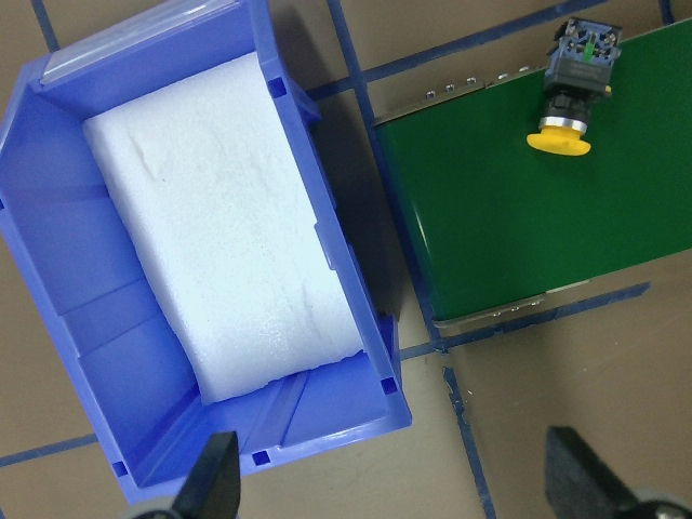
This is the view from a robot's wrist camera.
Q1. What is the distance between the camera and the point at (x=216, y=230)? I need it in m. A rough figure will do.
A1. around 0.41 m

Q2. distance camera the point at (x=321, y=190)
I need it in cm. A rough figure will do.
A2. around 29 cm

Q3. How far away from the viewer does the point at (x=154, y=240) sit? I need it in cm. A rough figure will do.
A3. around 41 cm

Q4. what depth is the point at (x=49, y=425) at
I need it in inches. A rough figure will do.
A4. around 19 in

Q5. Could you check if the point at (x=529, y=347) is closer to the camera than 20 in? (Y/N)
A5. Y

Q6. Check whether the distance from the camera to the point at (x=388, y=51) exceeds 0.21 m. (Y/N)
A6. Y

